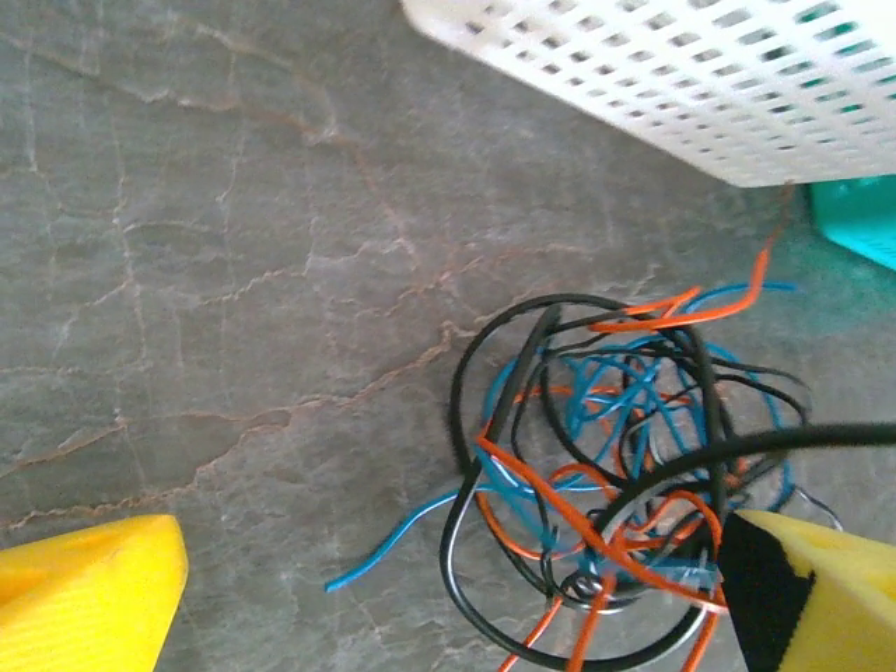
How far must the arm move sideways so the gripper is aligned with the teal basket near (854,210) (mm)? right 213
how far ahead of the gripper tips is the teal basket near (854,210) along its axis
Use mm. 221
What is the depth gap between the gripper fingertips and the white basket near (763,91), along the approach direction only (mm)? 113
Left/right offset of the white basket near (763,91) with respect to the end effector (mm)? right 94
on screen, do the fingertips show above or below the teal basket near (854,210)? below
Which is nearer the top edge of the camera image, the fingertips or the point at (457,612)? the fingertips
